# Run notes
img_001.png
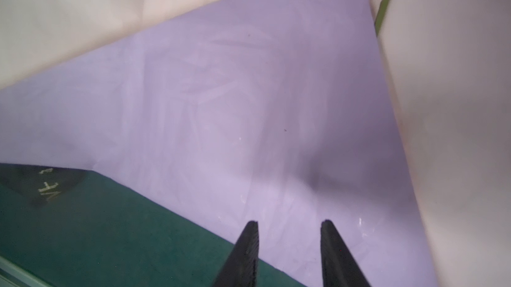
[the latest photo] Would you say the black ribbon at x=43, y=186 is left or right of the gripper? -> Left.
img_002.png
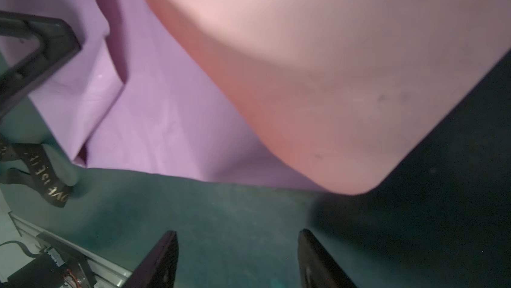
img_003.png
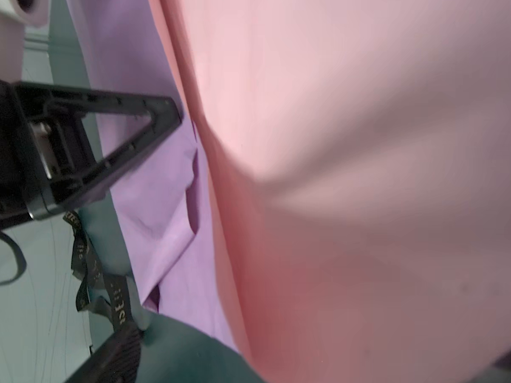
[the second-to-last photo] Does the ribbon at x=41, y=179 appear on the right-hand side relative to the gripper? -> No.
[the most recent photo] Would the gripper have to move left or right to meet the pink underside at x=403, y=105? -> Right.
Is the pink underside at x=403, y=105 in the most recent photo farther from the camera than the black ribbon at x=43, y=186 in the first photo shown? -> No.
